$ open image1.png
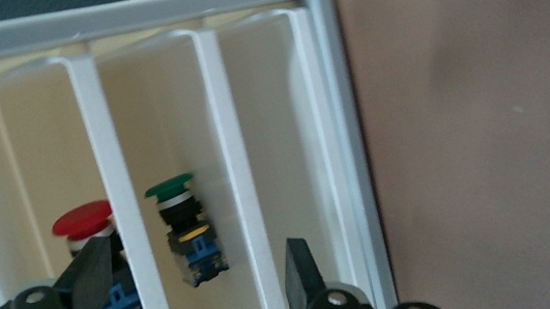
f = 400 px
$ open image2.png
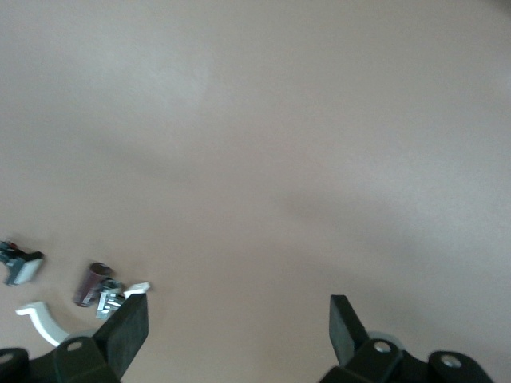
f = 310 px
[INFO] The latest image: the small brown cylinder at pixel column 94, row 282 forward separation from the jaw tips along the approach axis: 0.272 metres
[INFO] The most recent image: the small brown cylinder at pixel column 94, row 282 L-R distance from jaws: Left 0.226 metres
